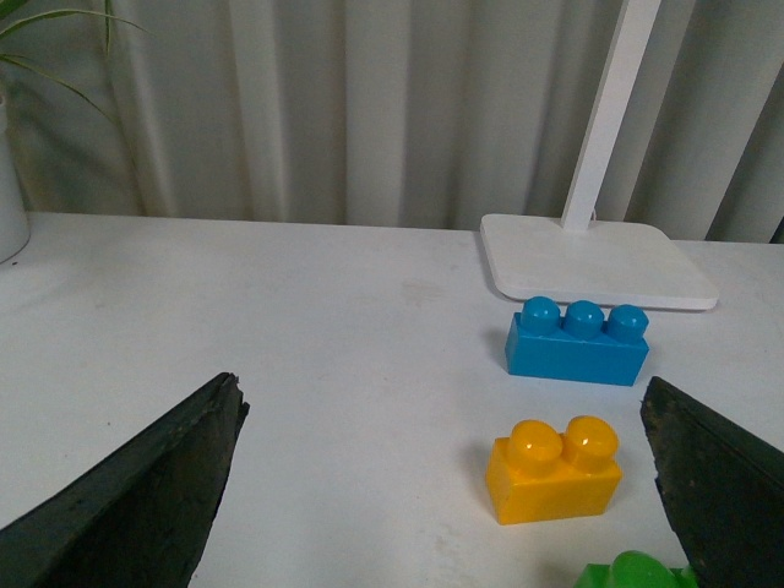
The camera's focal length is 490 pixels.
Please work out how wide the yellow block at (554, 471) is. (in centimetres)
7.2 centimetres
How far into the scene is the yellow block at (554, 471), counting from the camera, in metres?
0.254 metres
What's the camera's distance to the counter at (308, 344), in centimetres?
40.0 centimetres
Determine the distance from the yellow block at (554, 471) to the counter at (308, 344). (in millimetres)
218 millimetres
